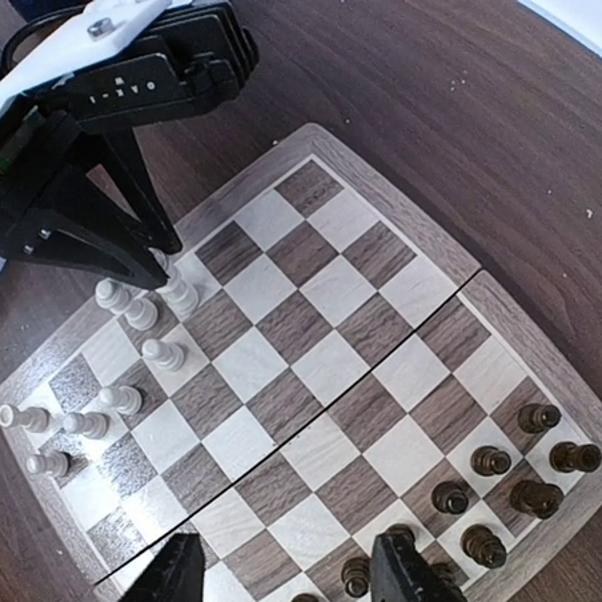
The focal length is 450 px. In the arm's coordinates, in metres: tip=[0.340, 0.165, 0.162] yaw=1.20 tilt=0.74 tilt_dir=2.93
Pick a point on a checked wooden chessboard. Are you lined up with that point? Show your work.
Checked wooden chessboard: at (357, 353)
Spot straight below the gripper: (324, 504)
Offset right in the image ~ 0.019 m
Offset up in the image ~ 0.076 m
Image right, in the arm's axes = (cos(yaw), sin(yaw)) = (cos(1.20), sin(1.20)) = (0.362, 0.932)
Image up, in the arm's axes = (-sin(yaw), cos(yaw)) = (-0.932, 0.362)
Move = offset right * image right + offset up * image up = 0.019 * (0.362, 0.932) + 0.076 * (-0.932, 0.362) = (-0.064, 0.045) m
New position = tip + move = (0.340, 0.165) + (-0.064, 0.045) = (0.276, 0.210) m
Length of the move = sqrt((-0.064)**2 + 0.045**2) = 0.078 m
Lined up (within 0.02 m)? 0.078 >= 0.02, so no
